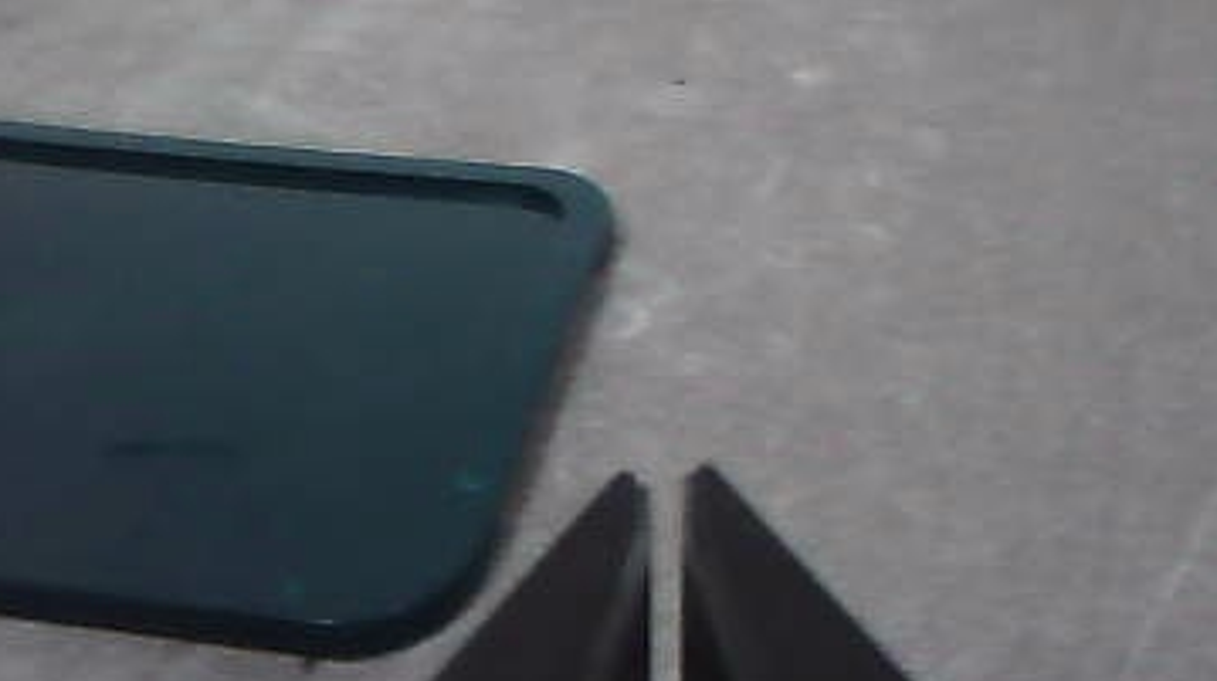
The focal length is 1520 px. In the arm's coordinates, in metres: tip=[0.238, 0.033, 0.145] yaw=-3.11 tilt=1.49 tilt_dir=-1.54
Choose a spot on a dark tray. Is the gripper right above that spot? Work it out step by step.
Dark tray: pixel (76, 377)
Going straight down, the gripper lands: below the image
Offset right in the image ≈ -0.137 m
Offset up in the image ≈ 0.188 m
Image right, in the arm's axes = (cos(yaw), sin(yaw)) = (cos(-3.11), sin(-3.11)) = (-1.000, -0.032)
Image up, in the arm's axes = (-sin(yaw), cos(yaw)) = (0.032, -1.000)
Move = offset right * image right + offset up * image up = -0.137 * (-1.000, -0.032) + 0.188 * (0.032, -1.000) = (0.143, -0.184) m
New position = tip + move = (0.238, 0.033) + (0.143, -0.184) = (0.381, -0.151) m
Length of the move = sqrt(0.143^2 + (-0.184)^2) = 0.233 m
Lined up (within 0.02 m)? 0.233 >= 0.02, so no
